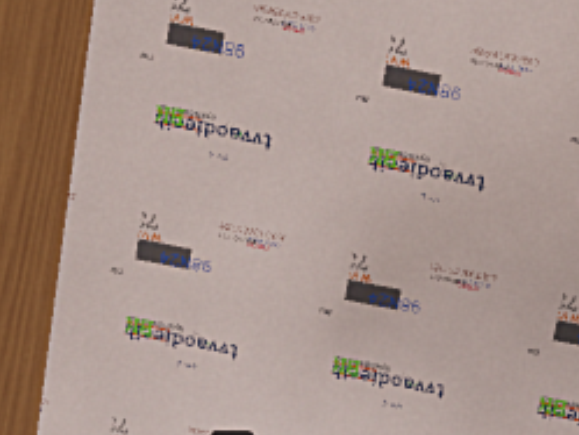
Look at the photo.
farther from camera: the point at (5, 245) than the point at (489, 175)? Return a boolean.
True
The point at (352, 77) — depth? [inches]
The image puts the point at (352, 77) at a depth of 7.3 in.
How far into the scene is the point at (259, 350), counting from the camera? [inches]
In this image, the depth of the point at (259, 350) is roughly 7.6 in.
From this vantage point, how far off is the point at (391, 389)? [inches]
The image puts the point at (391, 389) at a depth of 7.3 in.
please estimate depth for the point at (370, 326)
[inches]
From the lens, the point at (370, 326) is about 7.3 in away.
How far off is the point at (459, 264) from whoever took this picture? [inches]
From where the picture was taken, the point at (459, 264) is about 7.1 in away.
